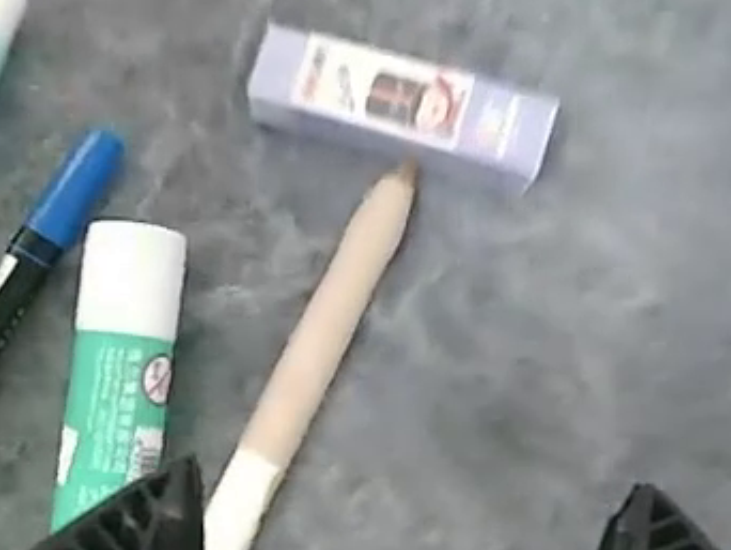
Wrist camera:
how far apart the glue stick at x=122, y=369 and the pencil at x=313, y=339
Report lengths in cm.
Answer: 3.8 centimetres
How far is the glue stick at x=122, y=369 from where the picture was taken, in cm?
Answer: It's about 17.9 centimetres away.
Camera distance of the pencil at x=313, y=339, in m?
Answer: 0.192 metres or so.
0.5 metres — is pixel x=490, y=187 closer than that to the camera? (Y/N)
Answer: Y.
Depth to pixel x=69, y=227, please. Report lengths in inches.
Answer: Maybe 7.7 inches.
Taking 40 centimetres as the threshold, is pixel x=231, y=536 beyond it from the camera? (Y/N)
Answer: N.
